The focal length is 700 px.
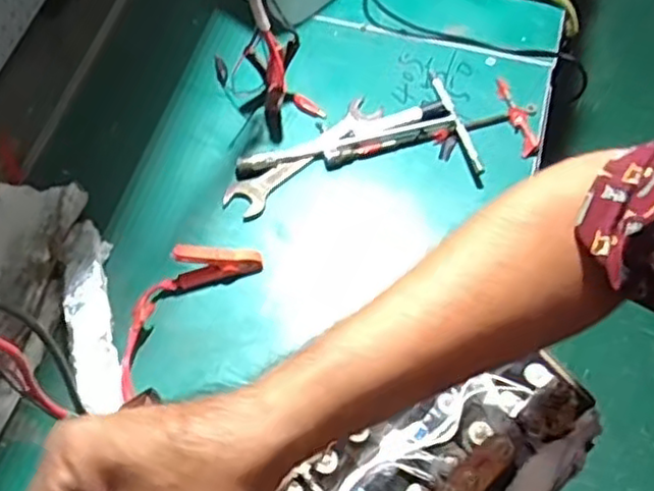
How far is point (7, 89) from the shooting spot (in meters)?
0.955

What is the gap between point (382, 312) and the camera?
1.110ft

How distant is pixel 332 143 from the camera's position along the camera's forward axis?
85.8 cm

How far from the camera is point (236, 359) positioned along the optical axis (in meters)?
0.747

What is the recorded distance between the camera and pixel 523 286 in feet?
1.139

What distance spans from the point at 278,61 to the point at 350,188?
0.176 m

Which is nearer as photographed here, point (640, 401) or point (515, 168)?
point (515, 168)

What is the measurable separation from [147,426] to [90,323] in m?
0.467

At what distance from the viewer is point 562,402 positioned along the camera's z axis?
49.1 cm

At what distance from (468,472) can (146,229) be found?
49.8cm

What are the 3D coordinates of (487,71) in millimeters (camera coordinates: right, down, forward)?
(212, -230, 926)

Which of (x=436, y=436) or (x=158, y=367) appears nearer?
(x=436, y=436)

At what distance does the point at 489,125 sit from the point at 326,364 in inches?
25.19

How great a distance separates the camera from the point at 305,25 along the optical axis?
3.097 feet

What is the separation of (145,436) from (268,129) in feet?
2.059

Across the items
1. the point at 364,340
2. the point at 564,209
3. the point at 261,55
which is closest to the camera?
the point at 364,340

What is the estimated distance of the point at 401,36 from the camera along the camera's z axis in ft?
3.137

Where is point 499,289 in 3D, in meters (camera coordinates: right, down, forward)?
(0.085, 0.022, 0.346)

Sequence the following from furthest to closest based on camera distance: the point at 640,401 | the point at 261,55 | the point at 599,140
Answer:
1. the point at 599,140
2. the point at 640,401
3. the point at 261,55

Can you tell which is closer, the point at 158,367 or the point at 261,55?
the point at 158,367

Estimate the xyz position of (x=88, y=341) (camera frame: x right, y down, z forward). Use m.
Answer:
(-0.250, 0.101, 0.731)

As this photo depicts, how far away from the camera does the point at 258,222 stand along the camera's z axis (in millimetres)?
827

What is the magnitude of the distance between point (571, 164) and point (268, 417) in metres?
0.213
